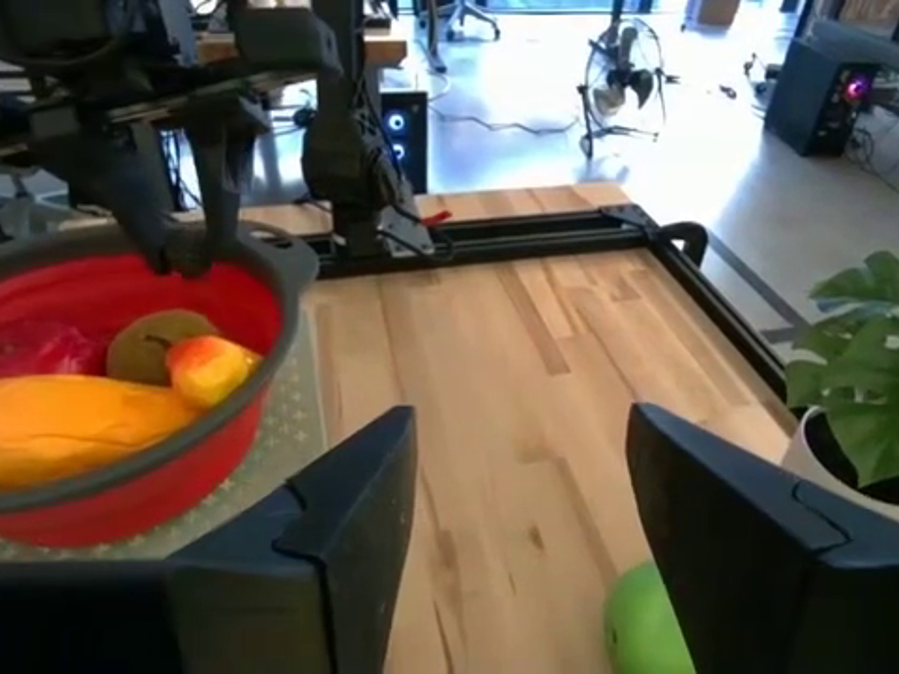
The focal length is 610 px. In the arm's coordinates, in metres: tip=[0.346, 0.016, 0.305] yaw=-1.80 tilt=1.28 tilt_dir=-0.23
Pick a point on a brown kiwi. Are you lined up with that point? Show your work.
Brown kiwi: at (141, 343)
Spot straight below the gripper: below the picture
Error right in the picture ≈ -0.172 m
Error up in the picture ≈ 0.152 m
Picture right, in the arm's axes = (cos(yaw), sin(yaw)) = (cos(-1.80), sin(-1.80)) = (-0.227, -0.974)
Picture up, in the arm's axes = (-sin(yaw), cos(yaw)) = (0.974, -0.227)
Move = error right * picture right + error up * picture up = -0.172 * (-0.227, -0.974) + 0.152 * (0.974, -0.227) = (0.187, 0.133) m
New position = tip + move = (0.346, 0.016) + (0.187, 0.133) = (0.533, 0.149) m
Distance to move = sqrt(0.187^2 + 0.133^2) = 0.229 m
Lined up (within 0.02 m)? 0.229 >= 0.02, so no
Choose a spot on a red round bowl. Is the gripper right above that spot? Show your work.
Red round bowl: at (72, 278)
Spot straight below the gripper: below the picture
Error right in the picture ≈ -0.243 m
Error up in the picture ≈ 0.219 m
Picture right, in the arm's axes = (cos(yaw), sin(yaw)) = (cos(-1.80), sin(-1.80)) = (-0.227, -0.974)
Picture up, in the arm's axes = (-sin(yaw), cos(yaw)) = (0.974, -0.227)
Move = error right * picture right + error up * picture up = -0.243 * (-0.227, -0.974) + 0.219 * (0.974, -0.227) = (0.268, 0.187) m
New position = tip + move = (0.346, 0.016) + (0.268, 0.187) = (0.614, 0.203) m
Distance to move = sqrt(0.268^2 + 0.187^2) = 0.327 m
Lined up (within 0.02 m)? 0.327 >= 0.02, so no
